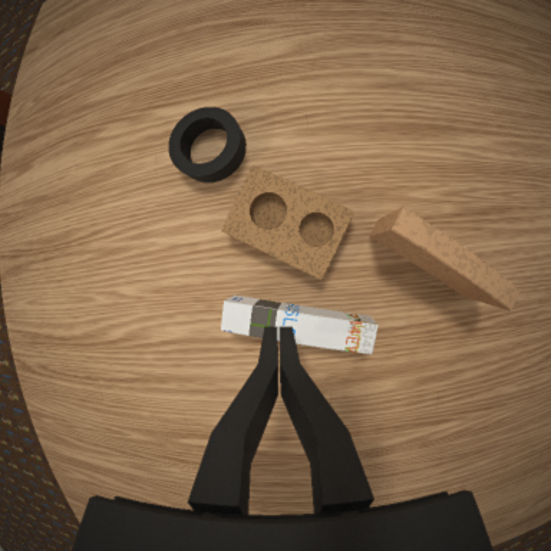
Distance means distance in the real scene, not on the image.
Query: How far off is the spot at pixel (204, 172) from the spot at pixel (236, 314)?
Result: 89 mm.
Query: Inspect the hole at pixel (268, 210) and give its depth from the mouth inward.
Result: 11 mm.
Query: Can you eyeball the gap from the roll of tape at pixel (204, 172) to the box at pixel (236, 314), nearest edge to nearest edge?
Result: 77 mm.
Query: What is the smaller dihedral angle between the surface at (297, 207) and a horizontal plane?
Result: 1°.
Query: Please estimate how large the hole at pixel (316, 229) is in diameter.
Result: 20 mm.
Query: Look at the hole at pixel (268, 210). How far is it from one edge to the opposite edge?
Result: 22 mm.
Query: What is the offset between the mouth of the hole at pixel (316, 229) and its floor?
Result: 10 mm.
